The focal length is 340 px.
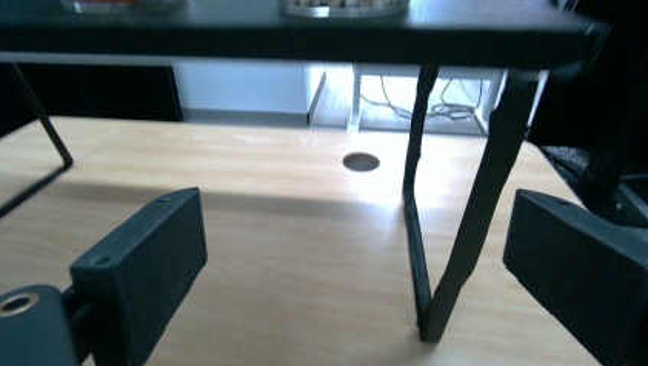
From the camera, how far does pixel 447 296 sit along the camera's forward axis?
0.179m

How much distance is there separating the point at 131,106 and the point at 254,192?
4.637 feet

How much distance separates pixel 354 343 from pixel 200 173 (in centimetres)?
25.8

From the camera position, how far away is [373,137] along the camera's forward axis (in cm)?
45.0

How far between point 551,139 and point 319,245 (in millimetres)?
1350

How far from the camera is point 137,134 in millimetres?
462

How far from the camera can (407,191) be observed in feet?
1.109

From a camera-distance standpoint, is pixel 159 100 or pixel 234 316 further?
pixel 159 100

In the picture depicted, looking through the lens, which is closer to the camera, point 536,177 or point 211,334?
point 211,334

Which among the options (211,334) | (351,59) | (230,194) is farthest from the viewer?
(230,194)

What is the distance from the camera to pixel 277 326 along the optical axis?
0.735ft

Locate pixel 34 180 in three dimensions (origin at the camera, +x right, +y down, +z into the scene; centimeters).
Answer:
(-32.2, -0.3, 37.0)

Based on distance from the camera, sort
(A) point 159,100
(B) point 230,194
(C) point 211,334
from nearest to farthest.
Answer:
1. (C) point 211,334
2. (B) point 230,194
3. (A) point 159,100

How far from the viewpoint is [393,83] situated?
253.3 cm

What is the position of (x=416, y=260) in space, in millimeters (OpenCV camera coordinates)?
(73, 61, 263)

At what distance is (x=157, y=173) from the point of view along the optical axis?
0.381 meters

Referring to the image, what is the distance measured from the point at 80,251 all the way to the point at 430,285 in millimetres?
288

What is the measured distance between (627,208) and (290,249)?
1445mm

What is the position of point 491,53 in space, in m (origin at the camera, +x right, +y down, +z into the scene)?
(0.055, -0.043, 0.109)

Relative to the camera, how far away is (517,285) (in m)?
0.250

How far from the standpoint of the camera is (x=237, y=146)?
1.421ft

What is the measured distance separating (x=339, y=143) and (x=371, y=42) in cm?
32.3

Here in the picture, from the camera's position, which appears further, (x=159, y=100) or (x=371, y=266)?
(x=159, y=100)
